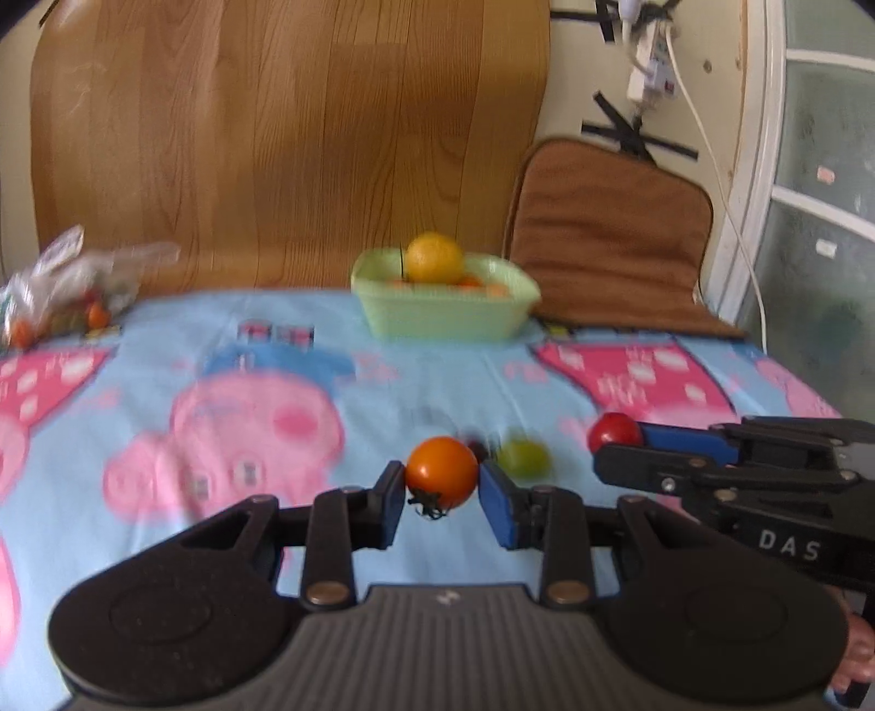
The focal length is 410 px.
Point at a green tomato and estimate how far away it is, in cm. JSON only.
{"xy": [524, 458], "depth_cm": 21.9}
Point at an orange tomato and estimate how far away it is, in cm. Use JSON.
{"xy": [442, 467], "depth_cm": 14.4}
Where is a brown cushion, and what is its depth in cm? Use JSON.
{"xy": [608, 231], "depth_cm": 54.9}
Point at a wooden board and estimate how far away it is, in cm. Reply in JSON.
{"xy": [280, 139], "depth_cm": 41.1}
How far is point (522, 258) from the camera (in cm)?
55.1
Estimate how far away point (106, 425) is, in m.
0.217
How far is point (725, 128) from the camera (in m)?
0.500
